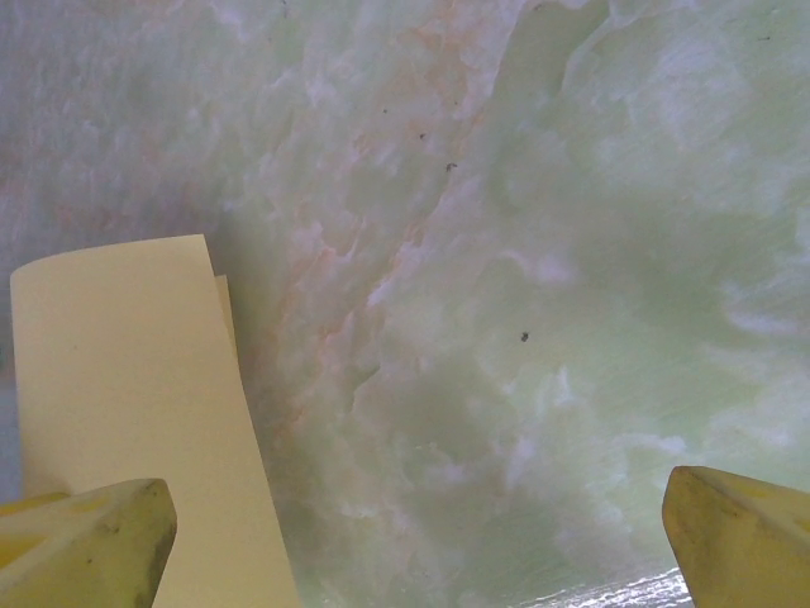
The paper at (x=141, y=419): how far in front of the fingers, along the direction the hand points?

about 9.8cm

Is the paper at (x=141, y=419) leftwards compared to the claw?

yes

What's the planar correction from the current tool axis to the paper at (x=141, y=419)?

left by 11.4cm and down by 5.8cm

